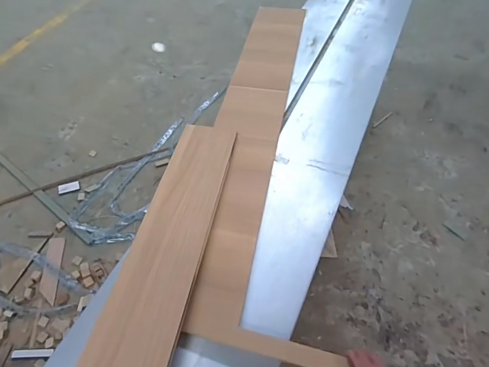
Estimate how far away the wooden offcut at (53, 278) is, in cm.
162.4
